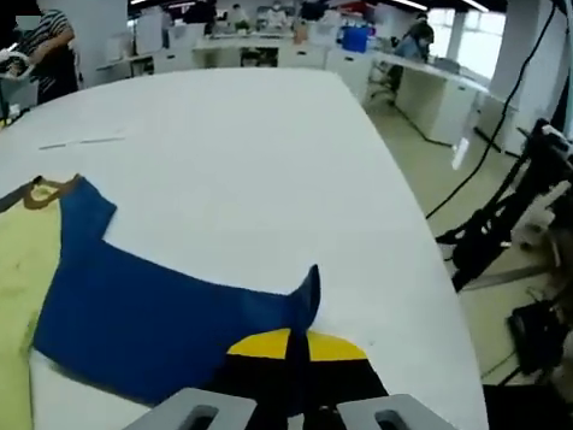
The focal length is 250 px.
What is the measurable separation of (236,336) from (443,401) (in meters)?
0.147

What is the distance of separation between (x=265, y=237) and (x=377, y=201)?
0.419ft

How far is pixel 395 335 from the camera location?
0.153 m

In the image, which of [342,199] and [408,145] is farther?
[408,145]

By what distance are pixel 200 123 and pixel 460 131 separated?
2827 mm

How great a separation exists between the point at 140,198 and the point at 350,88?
2.193m

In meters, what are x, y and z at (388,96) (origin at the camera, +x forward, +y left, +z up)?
(3.113, -1.420, 1.656)

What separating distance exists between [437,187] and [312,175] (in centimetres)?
182.1

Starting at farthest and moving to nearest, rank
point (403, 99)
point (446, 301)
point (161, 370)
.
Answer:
1. point (403, 99)
2. point (446, 301)
3. point (161, 370)

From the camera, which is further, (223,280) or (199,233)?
(199,233)

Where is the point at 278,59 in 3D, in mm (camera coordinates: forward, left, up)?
(1880, 72, 1315)

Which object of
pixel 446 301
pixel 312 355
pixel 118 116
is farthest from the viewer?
pixel 118 116

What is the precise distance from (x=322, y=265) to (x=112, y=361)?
17.0 centimetres

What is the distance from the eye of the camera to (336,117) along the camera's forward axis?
1.437 ft

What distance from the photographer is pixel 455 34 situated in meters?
2.896

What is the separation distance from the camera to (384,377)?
0.433 feet

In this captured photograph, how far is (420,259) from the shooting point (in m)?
0.204

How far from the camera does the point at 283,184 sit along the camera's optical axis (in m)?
0.274

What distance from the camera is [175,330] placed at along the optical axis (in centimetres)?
13.9

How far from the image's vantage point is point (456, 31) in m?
2.845

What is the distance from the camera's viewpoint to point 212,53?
2.282 meters

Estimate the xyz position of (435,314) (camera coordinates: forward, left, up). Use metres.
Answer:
(0.163, -0.114, -0.078)
